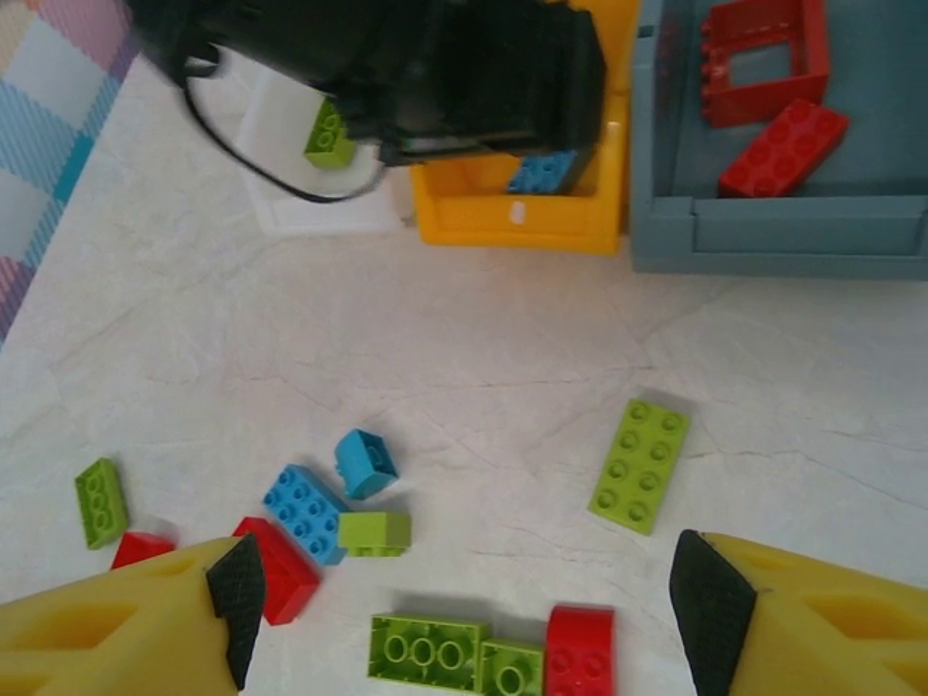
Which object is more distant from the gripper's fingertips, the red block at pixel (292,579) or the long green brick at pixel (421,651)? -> The red block
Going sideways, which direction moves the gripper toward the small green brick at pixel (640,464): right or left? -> Right
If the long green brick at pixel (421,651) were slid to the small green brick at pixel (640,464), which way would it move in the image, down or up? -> Up
